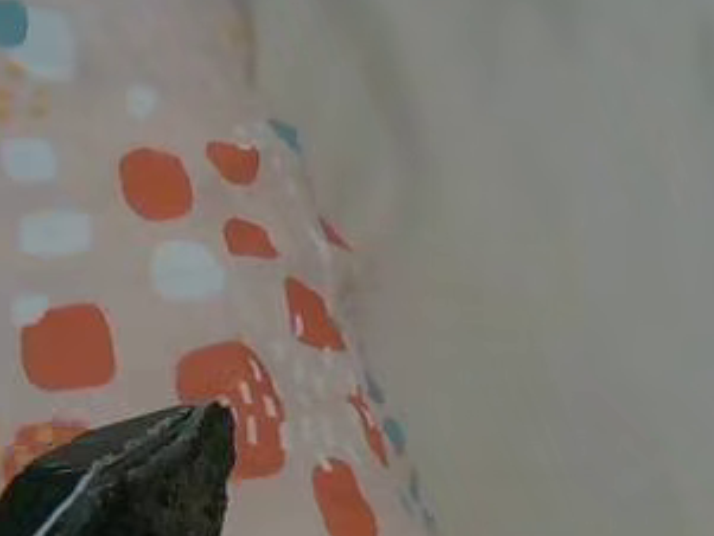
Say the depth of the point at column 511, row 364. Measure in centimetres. 41.4 cm.
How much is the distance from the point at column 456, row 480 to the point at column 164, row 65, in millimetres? Approximately 196 mm.
